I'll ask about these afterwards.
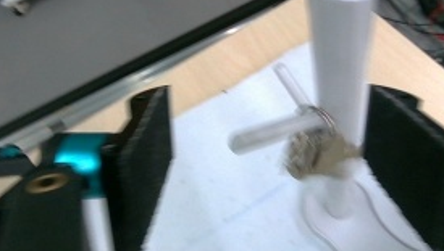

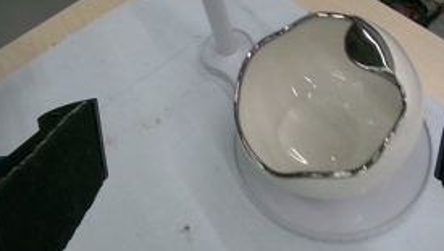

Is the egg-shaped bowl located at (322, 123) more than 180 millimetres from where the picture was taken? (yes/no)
yes
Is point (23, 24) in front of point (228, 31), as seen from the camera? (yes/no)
no
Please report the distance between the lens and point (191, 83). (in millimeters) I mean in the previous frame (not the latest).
~458 millimetres
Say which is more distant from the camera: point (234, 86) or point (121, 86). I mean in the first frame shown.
point (121, 86)
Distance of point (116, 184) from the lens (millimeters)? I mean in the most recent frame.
~343 millimetres
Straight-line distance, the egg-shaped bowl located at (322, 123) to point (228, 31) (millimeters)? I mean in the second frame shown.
~129 millimetres
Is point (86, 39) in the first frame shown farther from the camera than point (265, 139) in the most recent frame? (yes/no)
yes
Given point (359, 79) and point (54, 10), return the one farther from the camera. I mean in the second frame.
point (54, 10)
